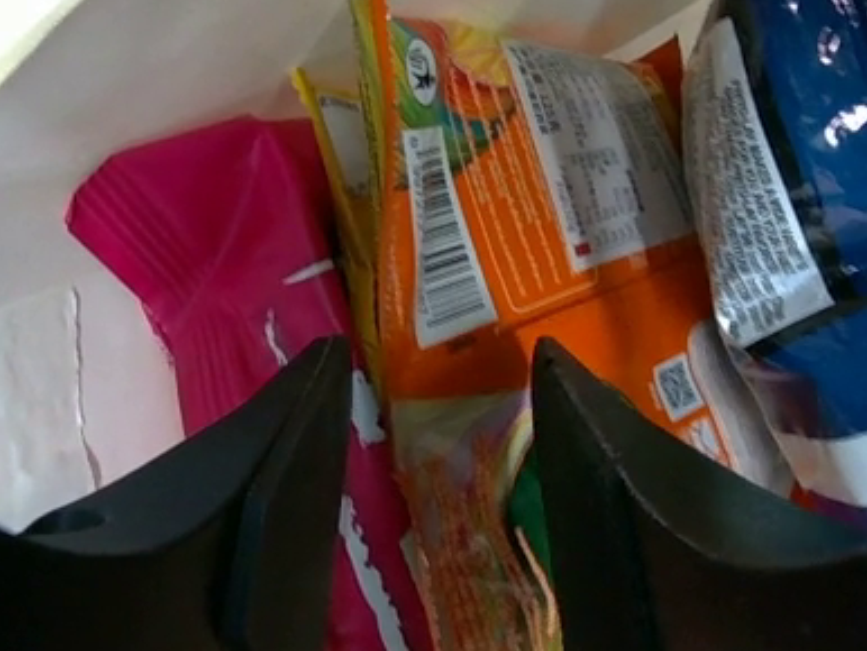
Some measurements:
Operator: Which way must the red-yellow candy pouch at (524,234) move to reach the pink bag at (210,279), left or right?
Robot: left
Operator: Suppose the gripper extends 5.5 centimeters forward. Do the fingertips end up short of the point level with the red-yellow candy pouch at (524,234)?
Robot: no
